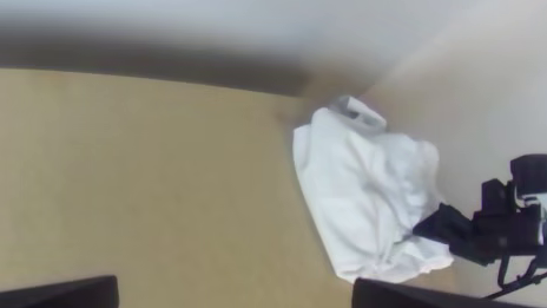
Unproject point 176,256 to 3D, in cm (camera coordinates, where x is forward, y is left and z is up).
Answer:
(35.2, 8.7, -9.3)

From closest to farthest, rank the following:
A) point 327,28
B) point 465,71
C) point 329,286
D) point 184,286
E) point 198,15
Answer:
point 184,286, point 329,286, point 198,15, point 327,28, point 465,71

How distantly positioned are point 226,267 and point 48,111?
230mm

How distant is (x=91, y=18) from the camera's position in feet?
1.79

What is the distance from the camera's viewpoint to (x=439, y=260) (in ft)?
1.94

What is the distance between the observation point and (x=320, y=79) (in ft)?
3.21

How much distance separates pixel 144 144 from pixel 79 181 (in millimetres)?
84

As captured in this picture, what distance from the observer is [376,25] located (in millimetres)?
843

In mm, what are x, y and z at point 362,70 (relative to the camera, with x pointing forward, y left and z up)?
(1013, -229, 215)

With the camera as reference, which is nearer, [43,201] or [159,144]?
[43,201]

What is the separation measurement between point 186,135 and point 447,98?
1205 millimetres

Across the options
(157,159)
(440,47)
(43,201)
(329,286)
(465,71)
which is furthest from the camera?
(465,71)

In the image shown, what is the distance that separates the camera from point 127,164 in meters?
0.37

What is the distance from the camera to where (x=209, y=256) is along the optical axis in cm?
37.6

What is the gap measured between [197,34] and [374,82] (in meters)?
0.59

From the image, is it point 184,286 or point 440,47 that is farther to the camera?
point 440,47

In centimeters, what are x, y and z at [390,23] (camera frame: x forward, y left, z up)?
(85.7, -26.6, 29.5)

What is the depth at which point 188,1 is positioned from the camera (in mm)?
598

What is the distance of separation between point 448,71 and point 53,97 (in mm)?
1141

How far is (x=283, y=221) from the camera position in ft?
1.52

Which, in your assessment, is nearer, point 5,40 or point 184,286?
point 184,286

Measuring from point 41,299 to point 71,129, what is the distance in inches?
12.75

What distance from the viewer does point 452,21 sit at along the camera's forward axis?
0.93 m
